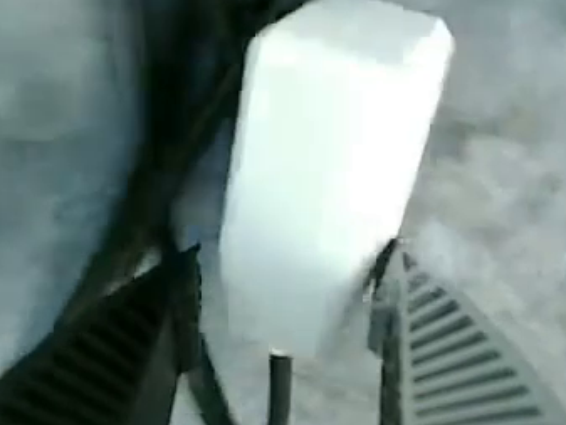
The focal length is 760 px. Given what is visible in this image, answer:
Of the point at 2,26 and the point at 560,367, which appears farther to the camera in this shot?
the point at 560,367

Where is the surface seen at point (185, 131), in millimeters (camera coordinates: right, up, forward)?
(-19, 15, 143)

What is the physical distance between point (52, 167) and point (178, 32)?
0.04 meters

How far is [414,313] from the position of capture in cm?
11.2

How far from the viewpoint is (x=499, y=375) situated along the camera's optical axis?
3.89 inches

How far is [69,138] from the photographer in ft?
0.46

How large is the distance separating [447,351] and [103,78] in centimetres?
7.7

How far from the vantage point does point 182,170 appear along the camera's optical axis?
14.6 centimetres

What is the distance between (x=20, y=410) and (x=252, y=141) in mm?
52

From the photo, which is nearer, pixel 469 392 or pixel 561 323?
pixel 469 392

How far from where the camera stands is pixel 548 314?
0.17 meters

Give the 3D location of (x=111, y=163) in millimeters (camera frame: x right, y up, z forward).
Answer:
(-33, 9, 144)

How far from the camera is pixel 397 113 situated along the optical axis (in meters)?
0.11

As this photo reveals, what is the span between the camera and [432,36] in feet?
0.41

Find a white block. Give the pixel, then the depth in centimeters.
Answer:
(328, 153), 11.7 centimeters

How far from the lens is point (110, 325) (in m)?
0.11

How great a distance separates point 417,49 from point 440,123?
33 mm

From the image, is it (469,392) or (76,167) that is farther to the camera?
(76,167)
